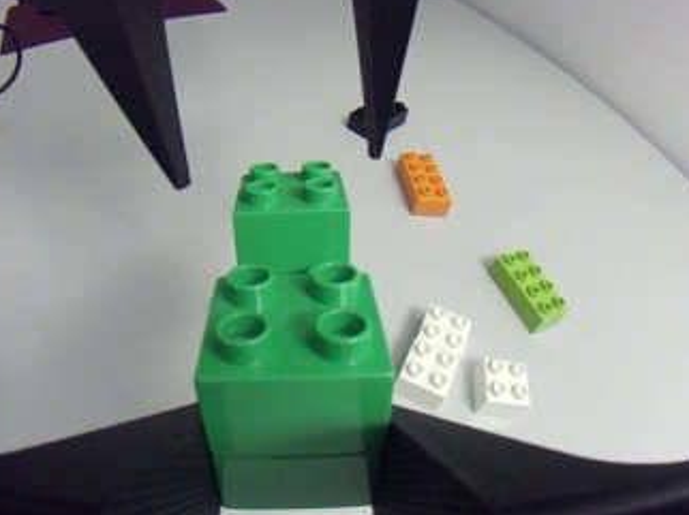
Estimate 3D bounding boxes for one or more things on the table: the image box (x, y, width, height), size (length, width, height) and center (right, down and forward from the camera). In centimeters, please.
1. white toy brick: [473, 359, 58, 58], [3.3, 3.2, 2.2], [9.9, 8.4, 29.2] cm
2. lime green toy brick: [490, 250, 77, 83], [6.4, 3.2, 2.2], [14.0, 2.6, 35.4] cm

